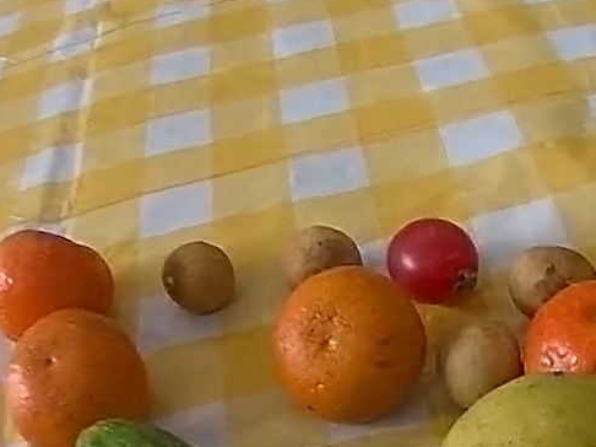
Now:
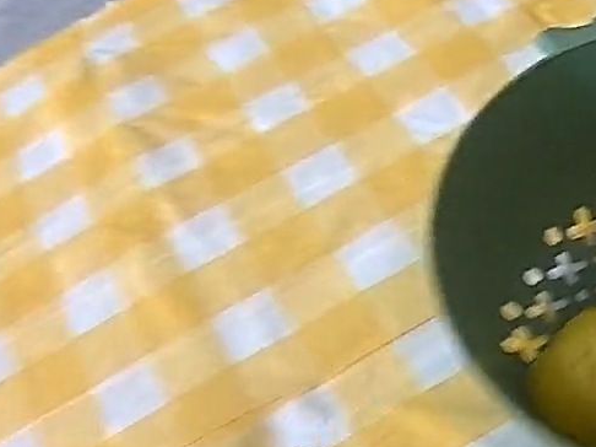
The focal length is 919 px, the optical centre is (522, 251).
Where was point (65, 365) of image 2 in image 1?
[386, 44]
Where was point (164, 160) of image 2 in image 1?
out of view
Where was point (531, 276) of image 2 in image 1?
out of view
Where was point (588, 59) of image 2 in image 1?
out of view
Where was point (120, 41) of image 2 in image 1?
out of view
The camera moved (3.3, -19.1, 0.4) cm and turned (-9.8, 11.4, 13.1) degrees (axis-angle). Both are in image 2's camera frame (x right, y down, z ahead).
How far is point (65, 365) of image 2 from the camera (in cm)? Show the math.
Same point in image 1: (386, 44)
Lens distortion: too large to triangulate
Depth by eye ≈ 37.5 cm
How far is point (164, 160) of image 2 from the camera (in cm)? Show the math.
Same point in image 1: out of view, so can't triangulate
Depth by eye ≈ 44.0 cm
